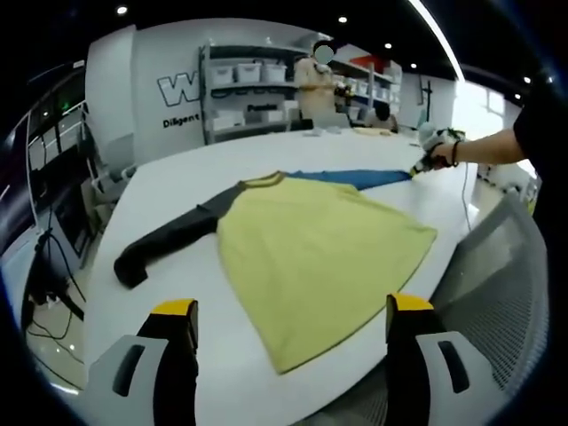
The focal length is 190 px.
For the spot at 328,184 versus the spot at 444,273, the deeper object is the spot at 328,184.
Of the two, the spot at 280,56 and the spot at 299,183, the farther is the spot at 280,56.
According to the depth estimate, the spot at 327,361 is fifteen centimetres from the camera.
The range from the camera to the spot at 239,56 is one hundred ninety-three centimetres.
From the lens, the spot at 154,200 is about forty-five centimetres away.
